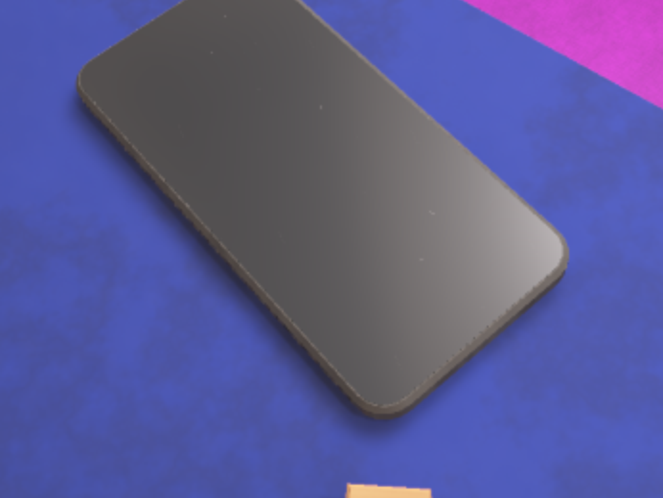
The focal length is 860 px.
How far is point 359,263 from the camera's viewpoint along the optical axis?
0.792 feet

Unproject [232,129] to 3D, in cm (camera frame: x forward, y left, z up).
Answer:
(26.8, 2.9, 3.6)

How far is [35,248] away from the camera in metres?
0.267

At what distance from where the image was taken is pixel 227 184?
10.20 inches

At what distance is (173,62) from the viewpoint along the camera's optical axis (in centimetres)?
28.4

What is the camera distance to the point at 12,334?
254mm

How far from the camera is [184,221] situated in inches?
10.43

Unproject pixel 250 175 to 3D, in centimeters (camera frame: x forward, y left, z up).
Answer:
(26.0, 2.4, 2.1)

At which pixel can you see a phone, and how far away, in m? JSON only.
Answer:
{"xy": [324, 188], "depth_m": 0.254}

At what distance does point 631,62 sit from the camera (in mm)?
1337

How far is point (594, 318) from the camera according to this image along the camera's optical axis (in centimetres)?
23.3
